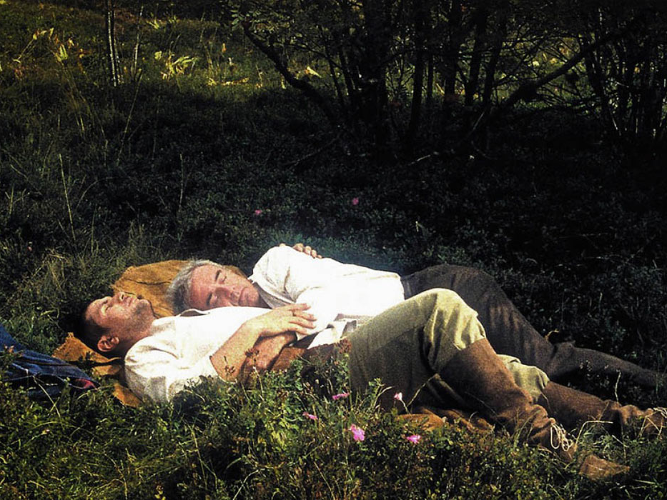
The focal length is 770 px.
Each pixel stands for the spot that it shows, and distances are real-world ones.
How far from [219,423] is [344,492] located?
2.53 ft

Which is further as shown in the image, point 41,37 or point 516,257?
point 41,37

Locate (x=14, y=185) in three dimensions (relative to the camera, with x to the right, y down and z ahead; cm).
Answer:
(-275, -56, 671)

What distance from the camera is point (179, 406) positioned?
4.00 metres

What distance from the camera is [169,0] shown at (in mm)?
9561

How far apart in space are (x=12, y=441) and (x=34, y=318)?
4.85ft

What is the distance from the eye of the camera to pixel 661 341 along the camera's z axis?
4917mm

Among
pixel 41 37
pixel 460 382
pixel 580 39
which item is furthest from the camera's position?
pixel 41 37

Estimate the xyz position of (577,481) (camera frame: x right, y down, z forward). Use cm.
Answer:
(112, 106, 352)

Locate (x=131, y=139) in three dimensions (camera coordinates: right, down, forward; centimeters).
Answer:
(-207, -113, 796)

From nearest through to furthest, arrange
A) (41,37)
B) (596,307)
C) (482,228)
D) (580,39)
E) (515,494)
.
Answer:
1. (515,494)
2. (596,307)
3. (482,228)
4. (580,39)
5. (41,37)

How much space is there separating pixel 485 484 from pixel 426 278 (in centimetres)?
191

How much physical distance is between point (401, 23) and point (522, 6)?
1.05 metres

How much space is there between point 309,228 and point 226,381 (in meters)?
2.44

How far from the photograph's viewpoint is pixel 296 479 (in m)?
3.14

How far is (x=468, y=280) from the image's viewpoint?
190 inches

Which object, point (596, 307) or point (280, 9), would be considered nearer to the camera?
point (596, 307)

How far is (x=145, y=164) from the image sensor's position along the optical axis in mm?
7318

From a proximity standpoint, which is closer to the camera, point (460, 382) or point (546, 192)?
point (460, 382)

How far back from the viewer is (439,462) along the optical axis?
3375 mm

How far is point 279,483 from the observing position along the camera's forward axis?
317 cm

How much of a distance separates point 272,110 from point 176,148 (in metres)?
1.51

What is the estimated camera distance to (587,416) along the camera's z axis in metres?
4.00
